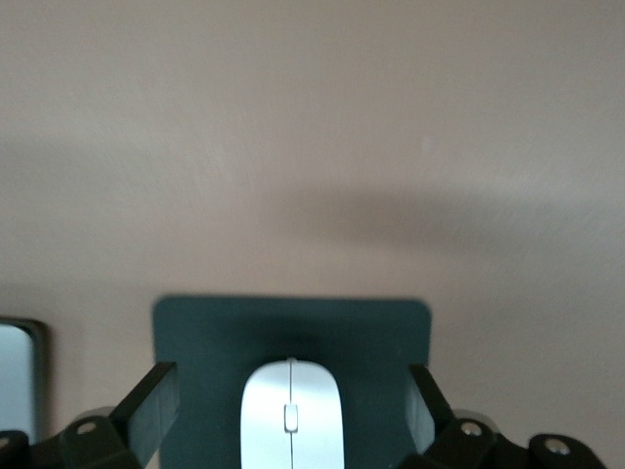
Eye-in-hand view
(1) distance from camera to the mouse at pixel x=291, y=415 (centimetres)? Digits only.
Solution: 21.0
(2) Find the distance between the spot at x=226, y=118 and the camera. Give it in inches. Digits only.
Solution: 8.4
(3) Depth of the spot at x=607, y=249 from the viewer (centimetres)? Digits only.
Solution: 22.3
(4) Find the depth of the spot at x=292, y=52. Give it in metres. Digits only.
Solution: 0.210
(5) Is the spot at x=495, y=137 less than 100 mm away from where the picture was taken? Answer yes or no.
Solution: no
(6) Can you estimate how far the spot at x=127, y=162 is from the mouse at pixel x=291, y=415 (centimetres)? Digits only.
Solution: 16.7
